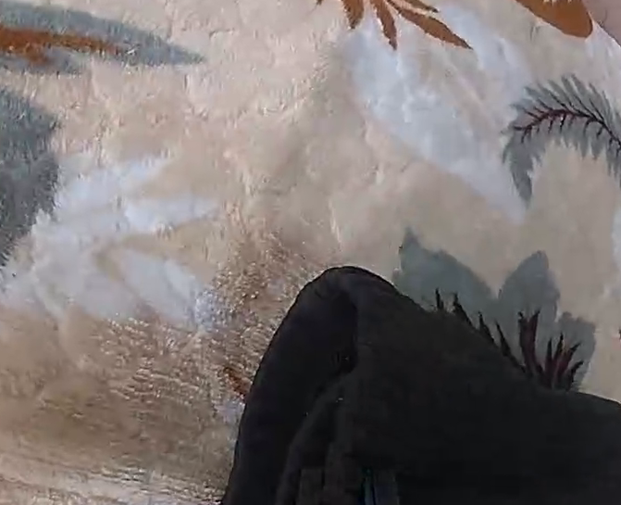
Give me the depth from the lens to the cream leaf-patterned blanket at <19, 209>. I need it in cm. 12.9 centimeters
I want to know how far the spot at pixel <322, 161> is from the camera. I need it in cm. 19.1 centimeters
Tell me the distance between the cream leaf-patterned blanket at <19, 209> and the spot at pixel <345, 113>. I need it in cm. 11.8 centimeters
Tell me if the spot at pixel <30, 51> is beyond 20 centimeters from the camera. Nope
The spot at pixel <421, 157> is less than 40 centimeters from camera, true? Yep
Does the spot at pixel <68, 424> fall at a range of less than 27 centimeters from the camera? Yep
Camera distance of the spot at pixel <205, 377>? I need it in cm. 15.0 centimeters
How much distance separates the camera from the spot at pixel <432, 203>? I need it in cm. 22.3 centimeters
